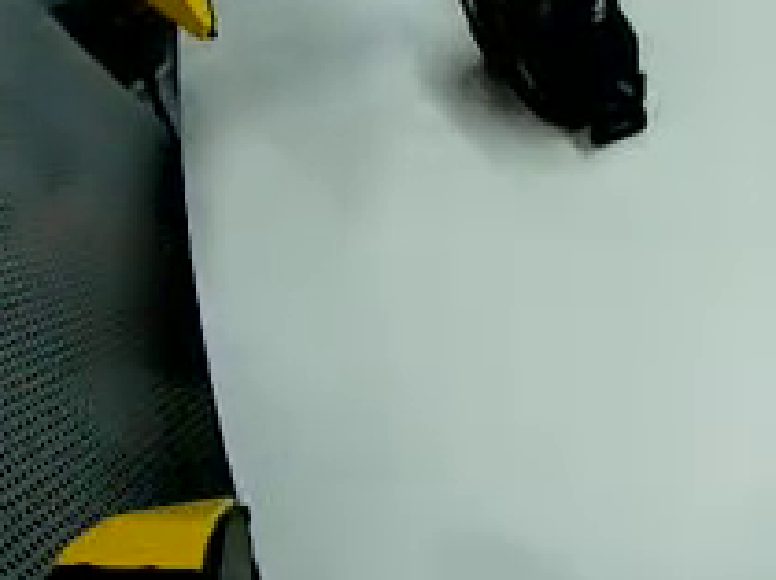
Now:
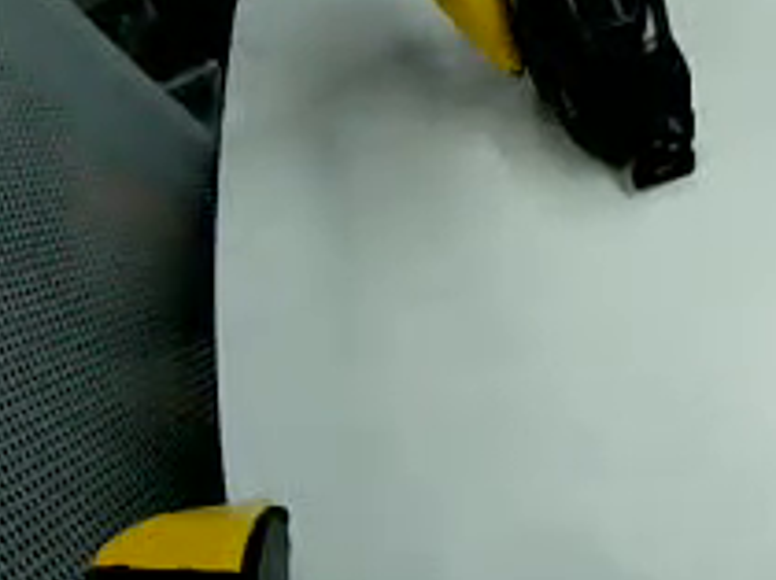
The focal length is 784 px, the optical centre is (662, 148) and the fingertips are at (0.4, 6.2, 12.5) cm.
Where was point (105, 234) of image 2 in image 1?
[75, 227]
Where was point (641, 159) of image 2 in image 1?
[596, 123]
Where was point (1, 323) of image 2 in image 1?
out of view
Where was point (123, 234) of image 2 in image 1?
[92, 227]
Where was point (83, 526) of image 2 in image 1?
[68, 507]
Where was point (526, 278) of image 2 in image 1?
[493, 236]
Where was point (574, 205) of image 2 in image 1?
[531, 171]
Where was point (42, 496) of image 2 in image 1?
[25, 477]
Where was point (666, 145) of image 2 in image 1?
[620, 108]
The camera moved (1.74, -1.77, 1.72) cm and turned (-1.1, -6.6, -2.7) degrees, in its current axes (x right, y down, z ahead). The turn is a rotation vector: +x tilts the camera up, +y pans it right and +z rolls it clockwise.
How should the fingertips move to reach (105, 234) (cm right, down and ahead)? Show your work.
Match in image 1: (75, 227)
Lens distortion: too large to triangulate
Depth ≈ 24.3 cm
Right of the camera ≈ -21.3 cm
Down from the camera ≈ 3.3 cm
From the fingertips = (right, down, depth) - fingertips = (-21.3, 3.3, 24.3) - (0.4, 6.2, 12.5) = (-21.7, -2.9, 11.8) cm
Between the fingers? no
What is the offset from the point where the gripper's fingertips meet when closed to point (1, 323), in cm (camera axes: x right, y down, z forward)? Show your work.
Match in image 1: out of view, so can't triangulate
Depth ≈ 17.1 cm
Right of the camera ≈ -20.1 cm
Down from the camera ≈ 5.3 cm
From the fingertips = (right, down, depth) - fingertips = (-20.1, 5.3, 17.1) - (0.4, 6.2, 12.5) = (-20.5, -0.9, 4.6) cm
Between the fingers? no
